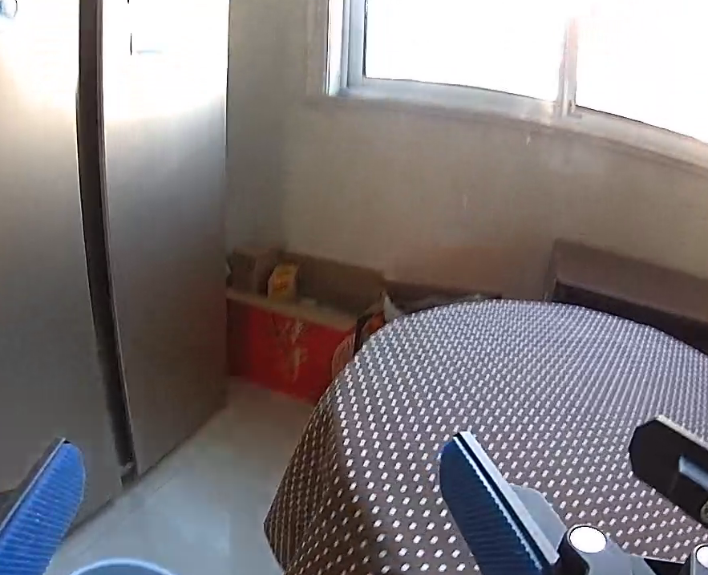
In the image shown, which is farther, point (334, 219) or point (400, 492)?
point (334, 219)

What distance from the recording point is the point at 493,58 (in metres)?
1.357

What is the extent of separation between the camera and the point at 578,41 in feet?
4.018

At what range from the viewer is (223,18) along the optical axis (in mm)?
1037

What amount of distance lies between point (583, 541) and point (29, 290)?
849 millimetres

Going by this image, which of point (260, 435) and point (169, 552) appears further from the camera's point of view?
point (260, 435)

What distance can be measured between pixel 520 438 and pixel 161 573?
22.61 inches

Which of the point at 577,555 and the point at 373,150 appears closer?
the point at 577,555

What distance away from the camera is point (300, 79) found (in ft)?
4.737

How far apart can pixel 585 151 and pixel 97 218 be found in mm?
1219

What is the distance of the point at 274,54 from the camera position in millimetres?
1437

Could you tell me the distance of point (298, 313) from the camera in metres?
1.416

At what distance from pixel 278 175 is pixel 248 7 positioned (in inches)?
22.68

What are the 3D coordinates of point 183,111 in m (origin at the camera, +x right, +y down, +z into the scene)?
(-0.356, -0.388, 0.985)

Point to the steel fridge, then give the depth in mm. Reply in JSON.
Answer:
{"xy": [34, 213], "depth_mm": 676}

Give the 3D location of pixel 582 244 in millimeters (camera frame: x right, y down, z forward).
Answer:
(654, -126, 1305)

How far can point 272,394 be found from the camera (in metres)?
1.563

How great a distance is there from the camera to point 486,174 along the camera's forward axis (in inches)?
53.49
